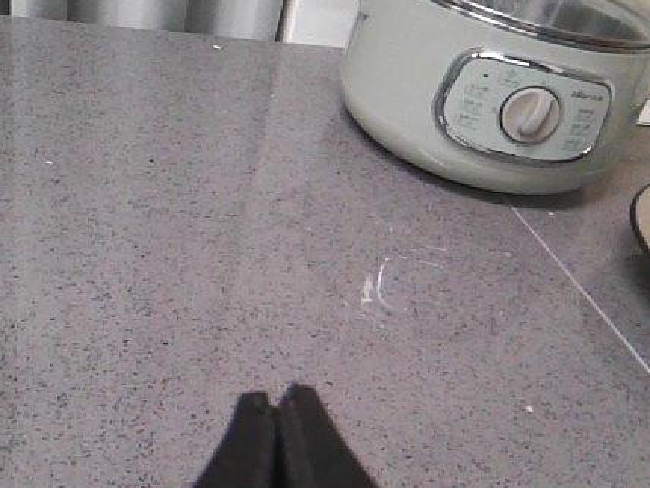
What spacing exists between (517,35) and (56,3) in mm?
444

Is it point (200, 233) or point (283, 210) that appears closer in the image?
point (200, 233)

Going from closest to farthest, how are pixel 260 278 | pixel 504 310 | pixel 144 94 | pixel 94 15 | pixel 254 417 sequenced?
pixel 254 417 → pixel 260 278 → pixel 504 310 → pixel 144 94 → pixel 94 15

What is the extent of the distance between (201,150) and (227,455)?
0.485m

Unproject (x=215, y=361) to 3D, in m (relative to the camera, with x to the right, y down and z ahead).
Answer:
(-0.058, 0.062, 0.387)

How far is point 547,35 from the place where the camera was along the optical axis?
20.40 inches

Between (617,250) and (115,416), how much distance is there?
0.411m

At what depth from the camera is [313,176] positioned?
0.567 metres

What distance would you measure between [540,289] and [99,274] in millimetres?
293

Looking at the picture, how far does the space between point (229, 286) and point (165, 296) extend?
0.131 ft

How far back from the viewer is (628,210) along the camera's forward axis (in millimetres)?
644

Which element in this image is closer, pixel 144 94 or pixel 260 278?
pixel 260 278

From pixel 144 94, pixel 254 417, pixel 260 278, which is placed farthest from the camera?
pixel 144 94

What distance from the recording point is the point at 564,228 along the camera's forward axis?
23.37 inches

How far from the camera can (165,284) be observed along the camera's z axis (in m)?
0.427

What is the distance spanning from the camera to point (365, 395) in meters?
0.395

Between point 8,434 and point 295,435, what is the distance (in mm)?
270

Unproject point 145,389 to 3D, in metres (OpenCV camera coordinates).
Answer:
(-0.089, 0.072, 0.362)

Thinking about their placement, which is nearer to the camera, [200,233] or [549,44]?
[200,233]

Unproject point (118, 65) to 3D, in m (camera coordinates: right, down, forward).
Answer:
(-0.180, -0.156, 0.639)

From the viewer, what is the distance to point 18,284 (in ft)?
1.305

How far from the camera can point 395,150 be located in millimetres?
599

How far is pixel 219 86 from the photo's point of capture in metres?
0.652
